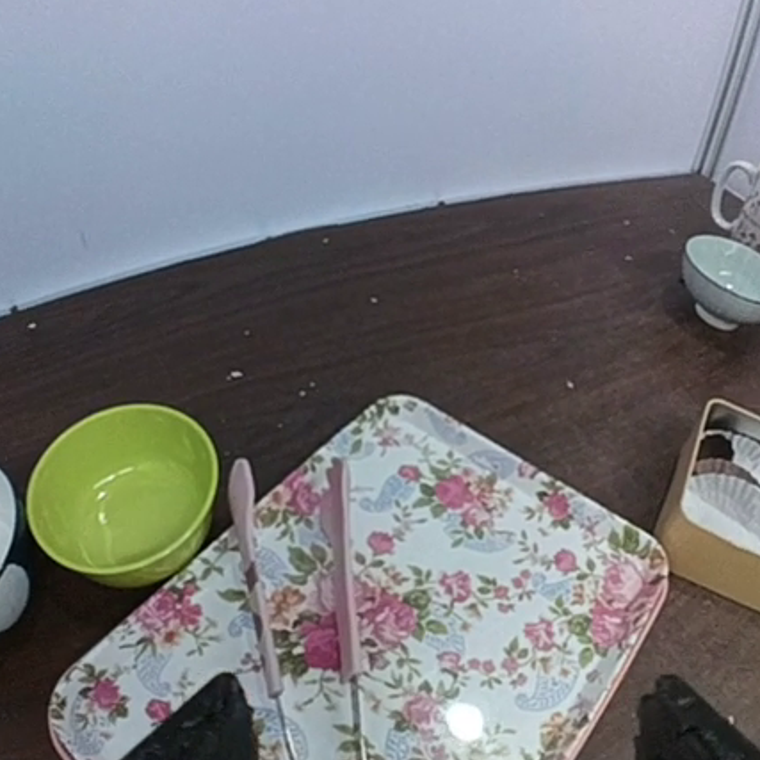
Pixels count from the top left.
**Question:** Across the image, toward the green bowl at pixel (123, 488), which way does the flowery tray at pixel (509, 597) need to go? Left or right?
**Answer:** left

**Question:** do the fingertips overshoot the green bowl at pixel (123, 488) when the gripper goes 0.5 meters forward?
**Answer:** yes

